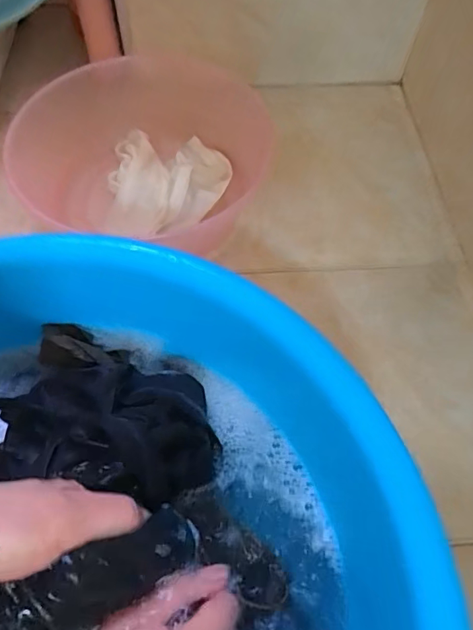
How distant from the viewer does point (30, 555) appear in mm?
218

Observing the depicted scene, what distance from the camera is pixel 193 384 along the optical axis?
1.267 feet

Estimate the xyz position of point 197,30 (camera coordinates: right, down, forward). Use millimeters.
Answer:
(-55, -405, 678)

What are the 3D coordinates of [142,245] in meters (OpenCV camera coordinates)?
(-0.072, -0.054, 0.367)

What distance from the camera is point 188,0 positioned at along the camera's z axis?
0.65m

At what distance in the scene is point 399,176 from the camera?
65.4 centimetres

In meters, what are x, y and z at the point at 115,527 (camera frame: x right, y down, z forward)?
(-0.061, 0.107, 0.241)

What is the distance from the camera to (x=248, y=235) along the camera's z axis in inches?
23.02

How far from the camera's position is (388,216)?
61.9 centimetres

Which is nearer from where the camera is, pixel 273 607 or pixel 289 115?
pixel 273 607

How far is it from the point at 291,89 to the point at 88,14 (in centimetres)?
31.1

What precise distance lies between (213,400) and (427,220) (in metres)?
0.39

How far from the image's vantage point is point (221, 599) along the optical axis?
25.6cm

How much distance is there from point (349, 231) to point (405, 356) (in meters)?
0.18

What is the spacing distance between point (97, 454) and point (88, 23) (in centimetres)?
62.9

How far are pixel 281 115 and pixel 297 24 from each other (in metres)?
0.13

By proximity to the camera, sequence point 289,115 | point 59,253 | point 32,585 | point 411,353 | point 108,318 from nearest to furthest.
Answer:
point 32,585 < point 59,253 < point 108,318 < point 411,353 < point 289,115

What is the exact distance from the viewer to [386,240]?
59.7 centimetres

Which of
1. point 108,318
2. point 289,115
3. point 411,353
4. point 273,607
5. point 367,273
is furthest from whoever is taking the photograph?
point 289,115

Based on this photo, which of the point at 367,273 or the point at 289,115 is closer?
the point at 367,273

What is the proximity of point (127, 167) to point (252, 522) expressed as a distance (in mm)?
443

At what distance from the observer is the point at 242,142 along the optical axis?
65.0 cm
